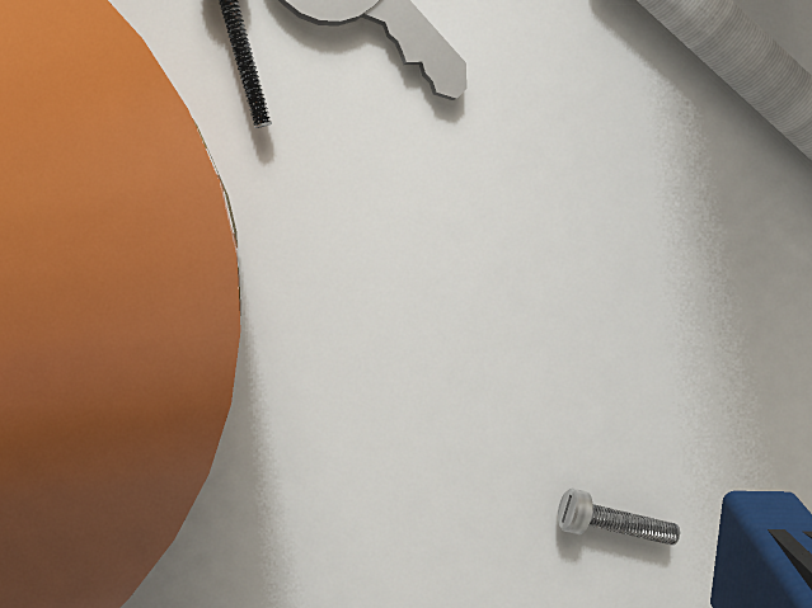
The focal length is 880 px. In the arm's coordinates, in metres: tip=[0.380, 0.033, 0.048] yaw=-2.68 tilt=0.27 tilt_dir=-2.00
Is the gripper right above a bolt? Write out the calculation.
Bolt: pixel (610, 519)
Going straight down, the gripper lands at: (323, 481)
Offset right in the image ≈ 0.050 m
Offset up in the image ≈ -0.008 m
Image right, in the arm's axes = (cos(yaw), sin(yaw)) = (cos(-2.68), sin(-2.68)) = (-0.895, -0.445)
Image up, in the arm's axes = (-sin(yaw), cos(yaw)) = (0.445, -0.895)
Move = offset right × image right + offset up × image up = 0.050 × (-0.895, -0.445) + (-0.008) × (0.445, -0.895) = (-0.048, -0.015) m
Target = tip + move = (0.380, 0.033) + (-0.048, -0.015) = (0.332, 0.018) m
Length of the move = √((-0.048)² + (-0.015)²) = 0.050 m
Lined up (within 0.02 m)? 0.050 ≥ 0.02, so no
